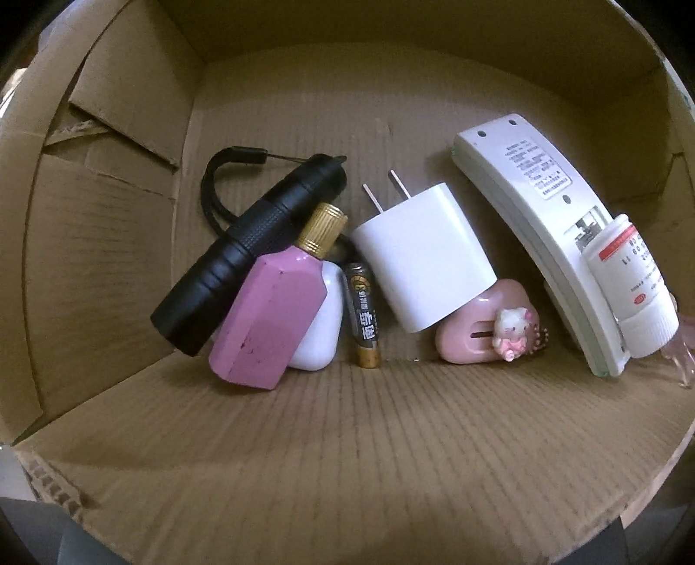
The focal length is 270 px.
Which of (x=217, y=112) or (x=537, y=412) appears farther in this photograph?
(x=217, y=112)

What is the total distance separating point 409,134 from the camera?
10.6 centimetres

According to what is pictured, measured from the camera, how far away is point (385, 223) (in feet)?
0.282

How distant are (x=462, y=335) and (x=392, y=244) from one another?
4.8 centimetres

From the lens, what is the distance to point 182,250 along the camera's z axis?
110mm

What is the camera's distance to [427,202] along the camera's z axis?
86 mm

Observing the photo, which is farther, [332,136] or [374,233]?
[332,136]

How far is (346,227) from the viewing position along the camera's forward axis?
108mm

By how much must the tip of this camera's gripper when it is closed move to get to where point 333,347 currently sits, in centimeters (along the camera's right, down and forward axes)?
(-0.4, -1.5, -3.1)

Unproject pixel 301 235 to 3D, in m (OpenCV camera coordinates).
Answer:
(-0.013, -0.018, 0.079)

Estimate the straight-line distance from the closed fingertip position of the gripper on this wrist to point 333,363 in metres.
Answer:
0.022

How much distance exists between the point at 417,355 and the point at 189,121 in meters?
0.166

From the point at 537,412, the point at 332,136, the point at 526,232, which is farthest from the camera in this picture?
the point at 332,136

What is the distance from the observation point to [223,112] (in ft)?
0.344

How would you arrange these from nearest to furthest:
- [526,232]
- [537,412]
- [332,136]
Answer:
[537,412], [526,232], [332,136]

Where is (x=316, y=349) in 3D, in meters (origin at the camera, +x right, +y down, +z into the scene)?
(-0.010, 0.020, 0.095)

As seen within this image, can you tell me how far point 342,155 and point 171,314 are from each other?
91 millimetres

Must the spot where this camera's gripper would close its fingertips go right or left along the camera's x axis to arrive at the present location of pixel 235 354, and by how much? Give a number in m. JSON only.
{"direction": "left", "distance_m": 0.032}

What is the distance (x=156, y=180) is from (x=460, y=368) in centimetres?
15.8

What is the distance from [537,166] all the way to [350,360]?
0.376ft

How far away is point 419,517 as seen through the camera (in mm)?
34

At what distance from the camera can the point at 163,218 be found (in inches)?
3.99

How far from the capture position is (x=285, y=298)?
7.6 centimetres

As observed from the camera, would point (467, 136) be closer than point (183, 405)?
No

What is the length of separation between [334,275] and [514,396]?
7.7cm

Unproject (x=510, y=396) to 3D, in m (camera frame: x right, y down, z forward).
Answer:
(0.056, 0.034, 0.073)
